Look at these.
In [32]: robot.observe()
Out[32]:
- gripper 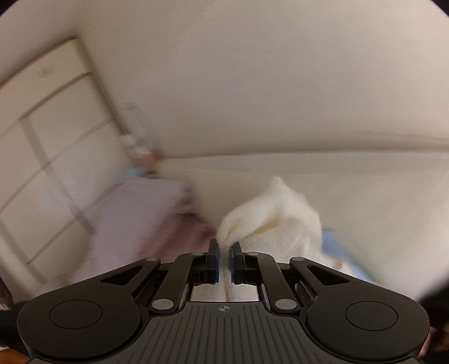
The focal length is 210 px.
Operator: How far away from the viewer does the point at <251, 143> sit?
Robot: 76.5 centimeters.
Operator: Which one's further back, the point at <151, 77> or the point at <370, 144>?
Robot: The point at <151, 77>.
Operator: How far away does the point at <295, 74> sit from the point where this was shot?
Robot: 47.3 centimeters.
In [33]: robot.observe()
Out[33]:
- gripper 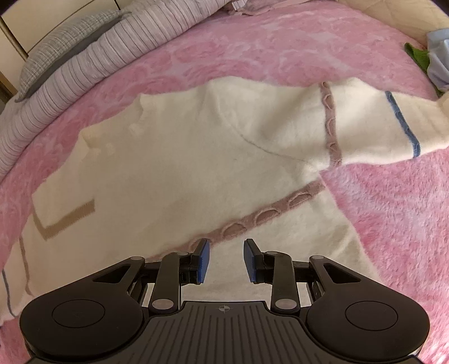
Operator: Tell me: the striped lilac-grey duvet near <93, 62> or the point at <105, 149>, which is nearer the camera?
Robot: The point at <105, 149>.
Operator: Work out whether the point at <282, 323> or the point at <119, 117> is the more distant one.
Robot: The point at <119, 117>.
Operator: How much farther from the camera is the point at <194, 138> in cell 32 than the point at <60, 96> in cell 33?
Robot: 64.1 centimeters.
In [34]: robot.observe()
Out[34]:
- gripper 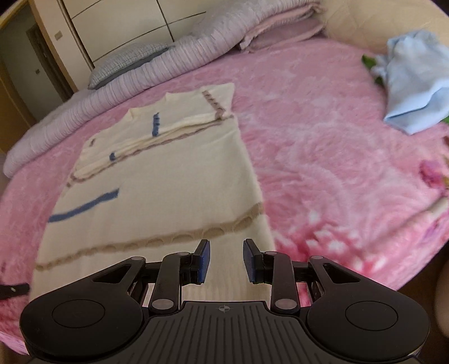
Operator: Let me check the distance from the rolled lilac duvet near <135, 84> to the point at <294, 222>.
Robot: 80.2 centimeters.
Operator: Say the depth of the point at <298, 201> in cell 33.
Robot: 20.7 centimeters.
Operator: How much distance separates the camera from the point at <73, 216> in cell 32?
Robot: 170.6 centimeters.
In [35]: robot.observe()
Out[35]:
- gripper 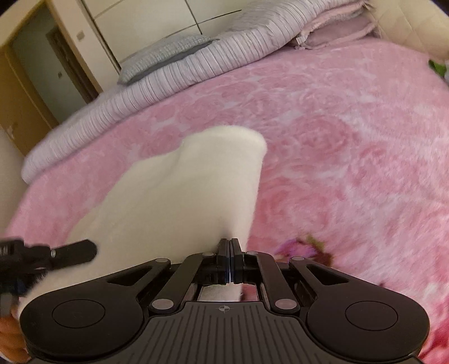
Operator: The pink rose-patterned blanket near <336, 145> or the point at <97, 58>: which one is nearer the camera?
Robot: The pink rose-patterned blanket near <336, 145>.
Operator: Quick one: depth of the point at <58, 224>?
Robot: 40.1 centimeters.
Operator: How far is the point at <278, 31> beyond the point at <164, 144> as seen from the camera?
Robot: 9.2 centimeters.
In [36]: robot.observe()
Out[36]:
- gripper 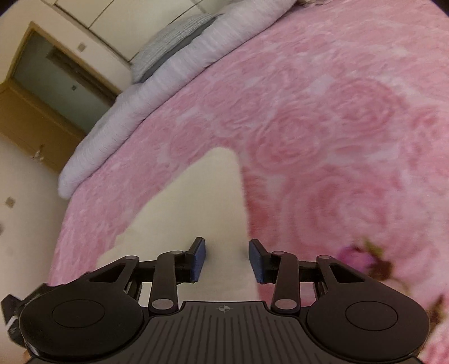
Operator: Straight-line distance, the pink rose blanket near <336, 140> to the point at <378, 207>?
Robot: 9.2 centimeters.
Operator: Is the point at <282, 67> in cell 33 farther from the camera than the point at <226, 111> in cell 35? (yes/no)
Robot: No.
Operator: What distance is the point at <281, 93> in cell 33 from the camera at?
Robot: 28.1 centimeters.
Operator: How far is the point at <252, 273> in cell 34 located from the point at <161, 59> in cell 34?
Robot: 86.4 centimeters.
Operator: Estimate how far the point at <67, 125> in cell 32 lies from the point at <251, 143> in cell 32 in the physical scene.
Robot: 190.1 centimeters.
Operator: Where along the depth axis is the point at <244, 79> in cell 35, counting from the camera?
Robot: 53.2 centimeters.
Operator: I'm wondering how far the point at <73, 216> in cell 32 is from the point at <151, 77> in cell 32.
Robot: 163.5 centimeters.
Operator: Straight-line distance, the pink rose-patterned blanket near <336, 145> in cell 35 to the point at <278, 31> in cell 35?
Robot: 56.2 centimeters.
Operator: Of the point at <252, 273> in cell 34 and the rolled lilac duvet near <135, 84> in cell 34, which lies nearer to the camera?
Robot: The point at <252, 273> in cell 34.
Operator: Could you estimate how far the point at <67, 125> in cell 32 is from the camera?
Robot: 155.5 centimeters.
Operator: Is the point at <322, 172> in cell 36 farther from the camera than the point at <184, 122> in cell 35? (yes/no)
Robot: No.
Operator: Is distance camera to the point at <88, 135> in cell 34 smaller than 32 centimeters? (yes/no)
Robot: No.
